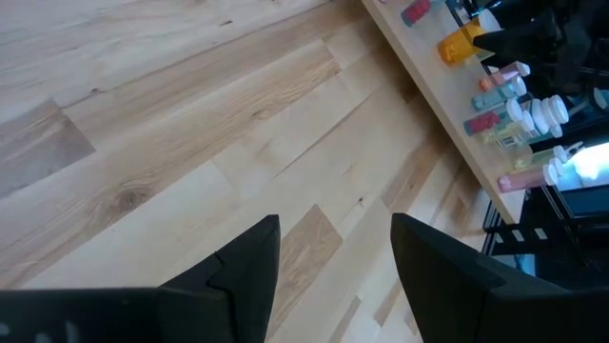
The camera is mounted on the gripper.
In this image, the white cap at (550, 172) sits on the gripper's right.
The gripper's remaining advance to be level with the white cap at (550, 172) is 26 centimeters.
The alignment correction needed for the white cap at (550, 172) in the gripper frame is 29 centimeters to the right and 7 centimeters down.
